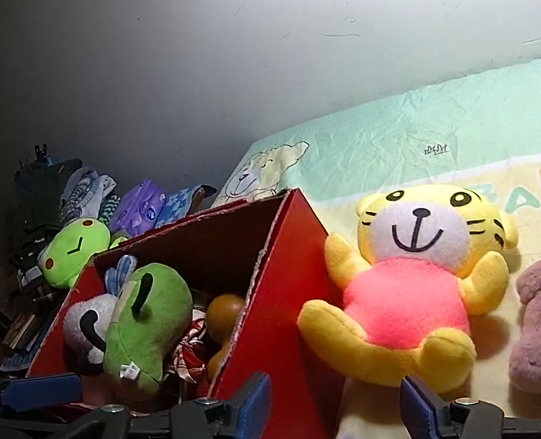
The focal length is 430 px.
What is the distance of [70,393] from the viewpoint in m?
0.220

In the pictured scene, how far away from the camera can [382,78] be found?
2.152ft

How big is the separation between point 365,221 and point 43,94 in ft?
3.046

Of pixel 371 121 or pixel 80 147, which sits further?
pixel 80 147

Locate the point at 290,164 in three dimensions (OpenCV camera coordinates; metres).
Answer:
(0.029, -0.085, 0.656)

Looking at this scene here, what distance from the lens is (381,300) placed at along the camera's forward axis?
0.276 m

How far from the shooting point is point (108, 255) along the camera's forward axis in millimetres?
463

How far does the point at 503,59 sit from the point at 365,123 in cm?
24.0

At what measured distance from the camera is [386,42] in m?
0.612

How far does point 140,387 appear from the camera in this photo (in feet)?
1.082

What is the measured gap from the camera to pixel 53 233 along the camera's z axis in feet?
2.626

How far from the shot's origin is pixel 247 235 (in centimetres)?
37.1

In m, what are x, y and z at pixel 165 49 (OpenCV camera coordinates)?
(-0.203, -0.319, 0.750)

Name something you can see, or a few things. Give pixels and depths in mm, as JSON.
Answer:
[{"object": "light green frog plush", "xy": [73, 253], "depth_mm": 648}, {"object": "red cardboard box", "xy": [278, 305], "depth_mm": 273}, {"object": "yellow tiger plush", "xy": [412, 282], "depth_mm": 274}]

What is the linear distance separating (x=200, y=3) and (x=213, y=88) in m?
0.169

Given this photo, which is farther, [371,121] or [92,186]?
[92,186]

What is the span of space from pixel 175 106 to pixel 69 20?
0.312m

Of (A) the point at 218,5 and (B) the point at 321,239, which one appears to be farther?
(A) the point at 218,5
